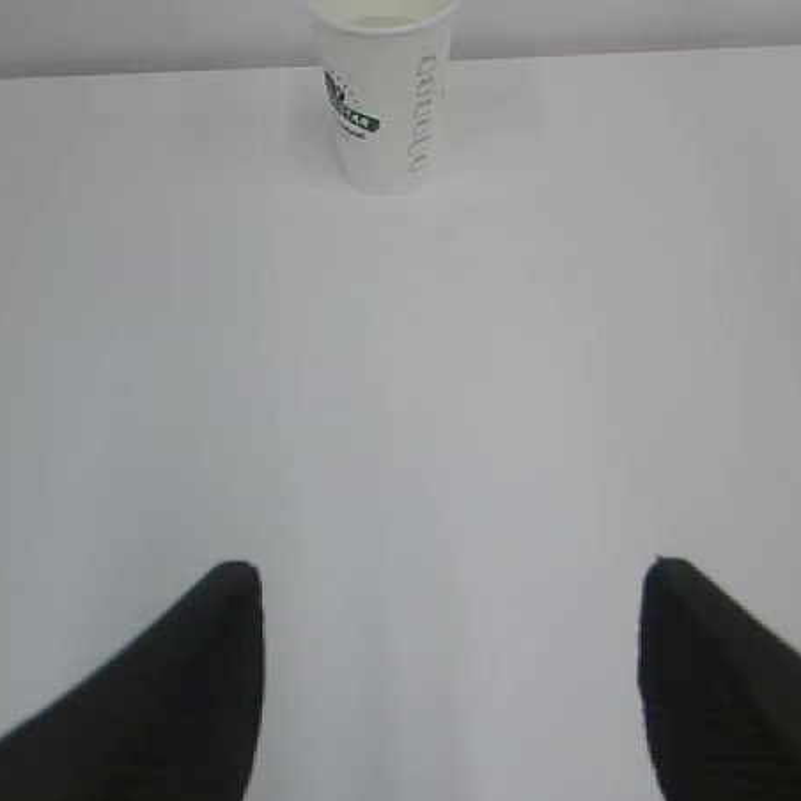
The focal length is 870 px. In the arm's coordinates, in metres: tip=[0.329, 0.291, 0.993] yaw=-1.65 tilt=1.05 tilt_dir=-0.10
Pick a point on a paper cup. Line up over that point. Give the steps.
Paper cup: pixel (385, 93)
Spot straight below the gripper: below the picture
Gap right in the picture ≈ -0.028 m
Gap up in the picture ≈ 0.377 m
Picture right, in the arm's axes = (cos(yaw), sin(yaw)) = (cos(-1.65), sin(-1.65)) = (-0.079, -0.997)
Picture up, in the arm's axes = (-sin(yaw), cos(yaw)) = (0.997, -0.079)
Move = gap right * picture right + gap up * picture up = -0.028 * (-0.079, -0.997) + 0.377 * (0.997, -0.079) = (0.378, -0.002) m
Goal = tip + move = (0.329, 0.291) + (0.378, -0.002) = (0.707, 0.289) m
Length of the move = sqrt(0.378^2 + (-0.002)^2) = 0.378 m
Lined up before the move (within 0.02 m)? 0.378 >= 0.02, so no
